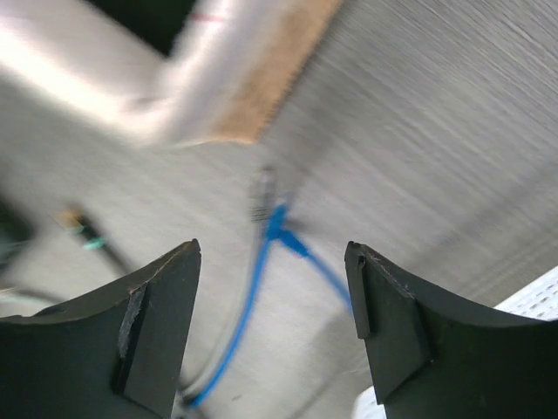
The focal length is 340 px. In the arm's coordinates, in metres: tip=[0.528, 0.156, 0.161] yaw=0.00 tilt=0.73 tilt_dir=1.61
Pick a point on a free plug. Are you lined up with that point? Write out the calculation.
Free plug: at (262, 192)
Where the gripper would land if lowered straight down: (282, 206)
Gap right in the image ≈ -0.017 m
Gap up in the image ≈ 0.012 m
Image right, in the arm's axes = (cos(yaw), sin(yaw)) = (cos(0.00), sin(0.00)) = (1.000, 0.000)
Image up, in the arm's axes = (-sin(yaw), cos(yaw)) = (0.000, 1.000)
Move = gap right * image right + gap up * image up = -0.017 * (1.000, 0.000) + 0.012 * (0.000, 1.000) = (-0.017, 0.012) m
Goal = tip + move = (0.528, 0.156) + (-0.017, 0.012) = (0.511, 0.168) m
Length of the move = sqrt((-0.017)^2 + 0.012^2) = 0.021 m
Lined up (within 0.02 m)? 0.021 >= 0.02, so no
